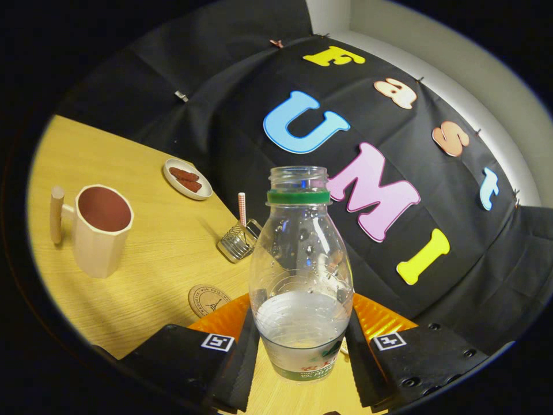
* **pixel (451,180) depth from viewpoint (inches):** 22
* **pixel (456,189) observed depth (inches):** 22
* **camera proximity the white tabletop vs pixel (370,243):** no white tabletop in this image
* **pixel of the tabletop:** (162,253)
